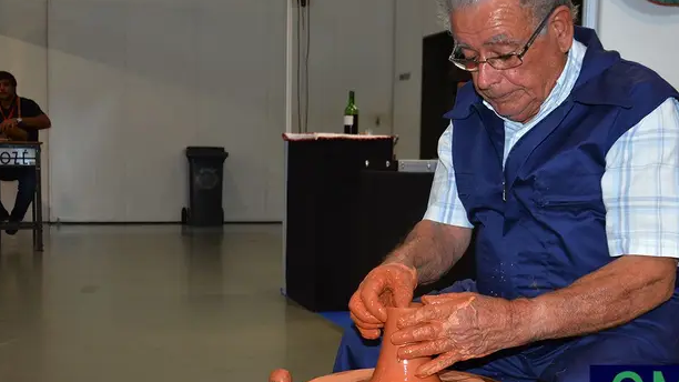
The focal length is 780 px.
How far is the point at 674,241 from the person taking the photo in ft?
4.54

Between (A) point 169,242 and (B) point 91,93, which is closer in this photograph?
(A) point 169,242

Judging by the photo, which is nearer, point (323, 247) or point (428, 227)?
point (428, 227)

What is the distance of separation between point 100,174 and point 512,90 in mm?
9059

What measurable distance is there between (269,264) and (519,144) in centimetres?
505

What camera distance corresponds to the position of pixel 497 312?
1212 millimetres

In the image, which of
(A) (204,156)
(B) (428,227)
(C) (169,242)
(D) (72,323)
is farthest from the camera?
(A) (204,156)

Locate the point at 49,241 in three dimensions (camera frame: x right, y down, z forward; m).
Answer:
(-2.86, 0.50, 7.86)

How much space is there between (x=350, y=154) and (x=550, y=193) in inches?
120

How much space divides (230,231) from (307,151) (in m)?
4.79

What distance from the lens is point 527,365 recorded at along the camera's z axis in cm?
153

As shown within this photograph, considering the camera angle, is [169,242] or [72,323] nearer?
[72,323]

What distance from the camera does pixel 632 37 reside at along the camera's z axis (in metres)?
2.43

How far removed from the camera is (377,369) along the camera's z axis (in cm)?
120

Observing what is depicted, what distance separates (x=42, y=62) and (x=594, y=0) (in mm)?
8549

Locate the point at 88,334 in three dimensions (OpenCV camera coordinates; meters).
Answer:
(-1.26, 0.72, 3.99)

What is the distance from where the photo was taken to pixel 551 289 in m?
1.53

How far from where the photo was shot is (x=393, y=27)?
10960mm

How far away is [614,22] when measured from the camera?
2411 mm

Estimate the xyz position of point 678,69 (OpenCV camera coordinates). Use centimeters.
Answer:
(110, -39, 249)

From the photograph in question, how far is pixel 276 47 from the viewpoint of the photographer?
10.5 meters

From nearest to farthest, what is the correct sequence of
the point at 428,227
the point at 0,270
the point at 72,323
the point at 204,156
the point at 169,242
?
the point at 428,227 < the point at 72,323 < the point at 0,270 < the point at 169,242 < the point at 204,156

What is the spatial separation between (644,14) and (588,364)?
1.55 meters
